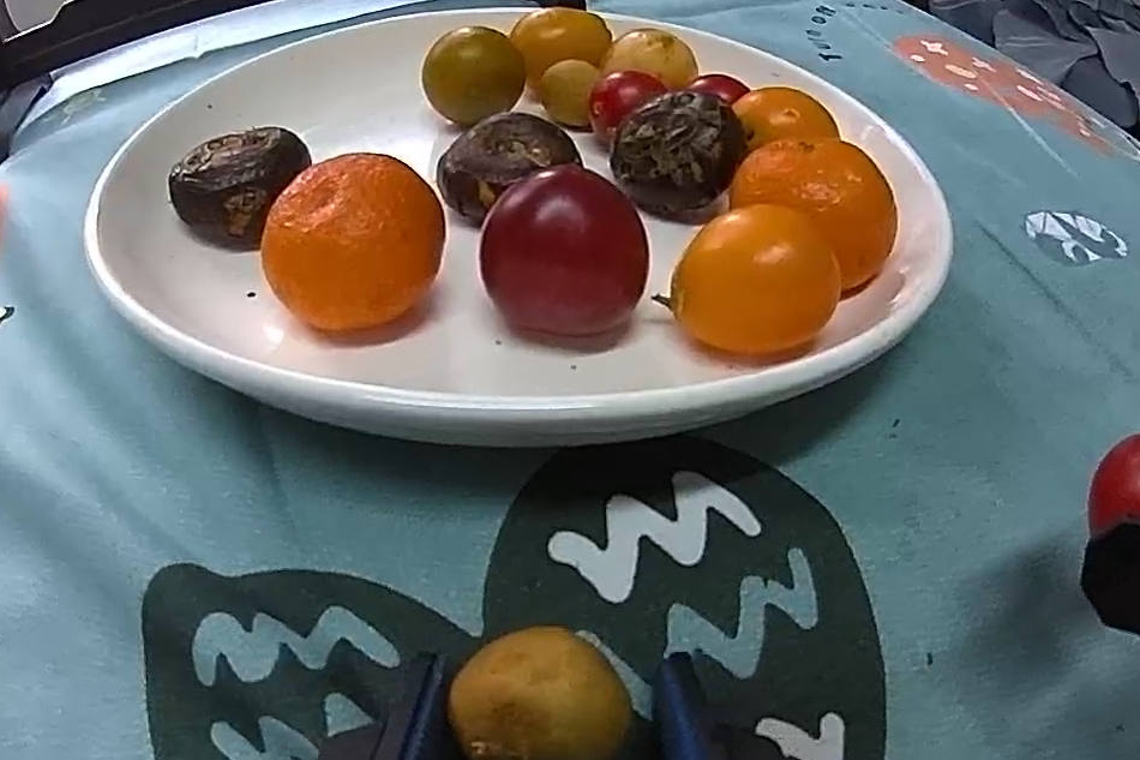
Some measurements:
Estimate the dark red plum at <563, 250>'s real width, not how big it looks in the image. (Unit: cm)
3.8 cm
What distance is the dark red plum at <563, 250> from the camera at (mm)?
153 mm
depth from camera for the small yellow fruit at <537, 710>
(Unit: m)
0.105 m
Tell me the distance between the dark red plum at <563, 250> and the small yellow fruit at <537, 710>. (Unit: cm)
9.6 cm
